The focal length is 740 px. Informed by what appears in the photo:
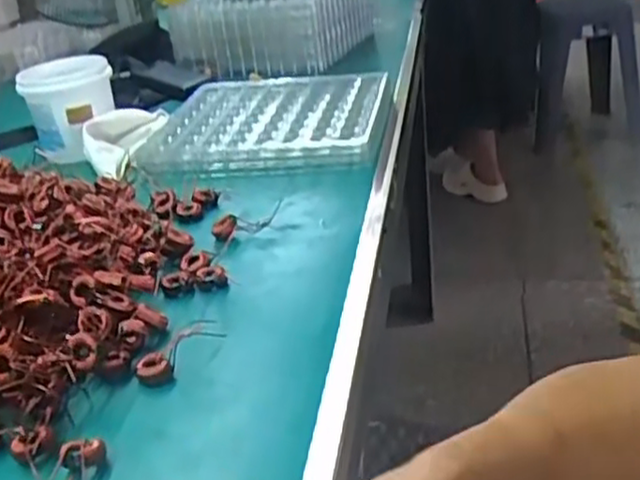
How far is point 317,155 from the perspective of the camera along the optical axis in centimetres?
82.8

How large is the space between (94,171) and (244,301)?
38.2cm

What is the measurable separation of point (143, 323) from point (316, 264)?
6.64 inches

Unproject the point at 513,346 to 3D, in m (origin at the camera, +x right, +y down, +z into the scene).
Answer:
(0.434, 0.238, 1.679)

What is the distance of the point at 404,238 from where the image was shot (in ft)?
5.08

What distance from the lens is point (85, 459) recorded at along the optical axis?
443 mm

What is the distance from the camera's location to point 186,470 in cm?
44.5

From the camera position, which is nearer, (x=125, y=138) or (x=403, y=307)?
(x=125, y=138)

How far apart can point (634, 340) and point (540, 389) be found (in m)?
1.50

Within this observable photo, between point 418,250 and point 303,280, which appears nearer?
point 303,280

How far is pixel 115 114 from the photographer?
3.069ft

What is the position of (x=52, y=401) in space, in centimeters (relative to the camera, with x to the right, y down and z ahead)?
(-17.6, 10.6, 47.7)

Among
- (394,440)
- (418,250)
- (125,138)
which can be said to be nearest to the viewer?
(125,138)

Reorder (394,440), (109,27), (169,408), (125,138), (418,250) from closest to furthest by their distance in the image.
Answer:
(169,408) < (125,138) < (394,440) < (109,27) < (418,250)

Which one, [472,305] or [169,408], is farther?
[472,305]

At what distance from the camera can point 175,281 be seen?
0.63m

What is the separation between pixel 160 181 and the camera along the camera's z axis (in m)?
0.82

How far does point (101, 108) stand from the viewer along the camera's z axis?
0.94 m

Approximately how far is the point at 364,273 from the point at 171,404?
0.829 feet

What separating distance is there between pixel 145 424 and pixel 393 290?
117.7cm

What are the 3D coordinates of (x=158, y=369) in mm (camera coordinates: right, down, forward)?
(-115, 93, 523)

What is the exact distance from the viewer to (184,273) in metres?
0.64

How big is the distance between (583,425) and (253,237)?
0.41 m
